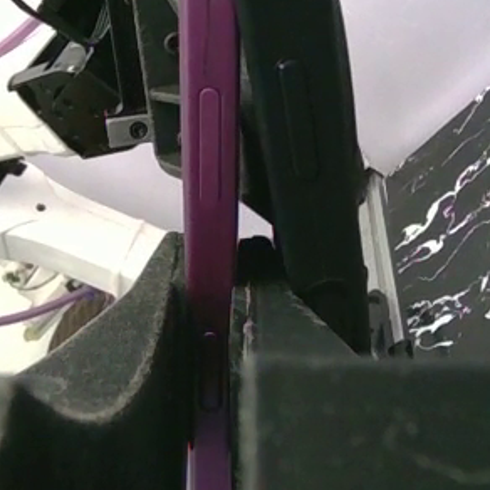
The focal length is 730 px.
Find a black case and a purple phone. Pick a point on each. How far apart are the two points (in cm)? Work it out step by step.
Black case: at (284, 39), depth ≈ 9.3 cm
Purple phone: at (207, 89), depth ≈ 9.5 cm
Gap in the image plane ≈ 1.2 cm
Depth gap = 9.5 - 9.3 = 0.2 cm
Straight-line distance = sqrt(gap in the image plane^2 + depth gap^2) = sqrt(1.2^2 + 0.2^2) = 1.2 cm
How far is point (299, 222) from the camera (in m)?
0.104
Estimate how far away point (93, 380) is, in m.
0.075
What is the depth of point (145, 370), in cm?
7.8
